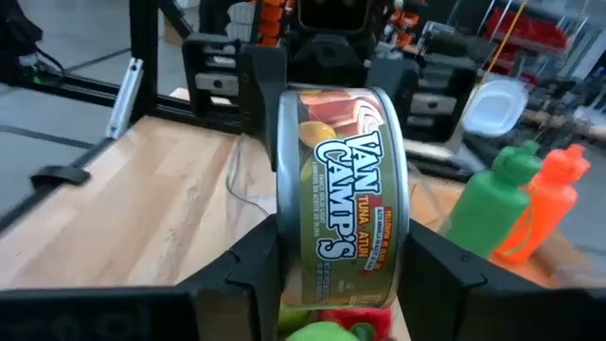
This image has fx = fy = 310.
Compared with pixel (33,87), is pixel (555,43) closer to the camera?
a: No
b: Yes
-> a
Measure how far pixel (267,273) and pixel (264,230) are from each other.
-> 18 millimeters
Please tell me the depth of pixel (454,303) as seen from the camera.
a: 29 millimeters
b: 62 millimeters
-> b
